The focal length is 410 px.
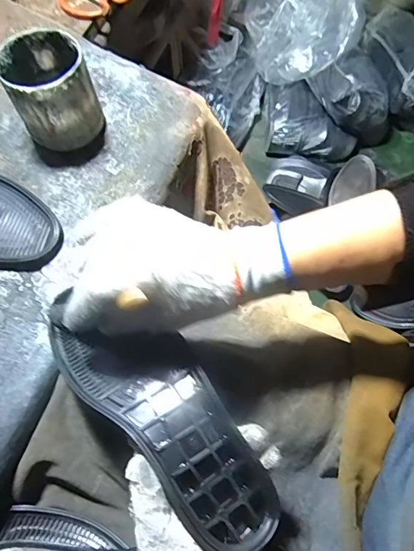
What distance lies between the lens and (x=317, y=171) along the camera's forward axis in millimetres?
1108

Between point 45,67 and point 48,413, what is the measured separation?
0.394 m

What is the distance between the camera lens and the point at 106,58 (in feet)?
1.907

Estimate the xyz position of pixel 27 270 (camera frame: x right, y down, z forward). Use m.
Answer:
(-0.191, -0.003, 0.447)

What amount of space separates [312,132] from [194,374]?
93.7 centimetres

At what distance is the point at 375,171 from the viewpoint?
3.195 ft

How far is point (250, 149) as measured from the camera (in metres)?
1.234

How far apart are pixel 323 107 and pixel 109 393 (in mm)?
1022

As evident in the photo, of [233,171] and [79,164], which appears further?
[233,171]

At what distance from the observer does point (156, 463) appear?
30.5cm

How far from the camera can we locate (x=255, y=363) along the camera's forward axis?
0.418 meters

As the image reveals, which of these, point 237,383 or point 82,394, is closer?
point 82,394

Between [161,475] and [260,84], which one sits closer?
[161,475]

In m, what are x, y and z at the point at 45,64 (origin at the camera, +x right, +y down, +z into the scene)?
(-0.184, -0.239, 0.513)

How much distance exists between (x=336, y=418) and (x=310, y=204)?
73.1 centimetres

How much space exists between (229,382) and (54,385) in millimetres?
175

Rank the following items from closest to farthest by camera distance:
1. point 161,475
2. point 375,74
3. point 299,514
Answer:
1. point 161,475
2. point 299,514
3. point 375,74

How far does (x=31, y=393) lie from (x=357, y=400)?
31.4 cm

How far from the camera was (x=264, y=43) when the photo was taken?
3.846 ft

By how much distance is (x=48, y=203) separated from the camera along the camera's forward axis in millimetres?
484

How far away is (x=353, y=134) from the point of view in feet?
3.713

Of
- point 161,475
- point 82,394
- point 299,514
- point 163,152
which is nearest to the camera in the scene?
point 161,475

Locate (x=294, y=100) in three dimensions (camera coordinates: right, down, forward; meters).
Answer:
(0.240, -0.466, 1.159)
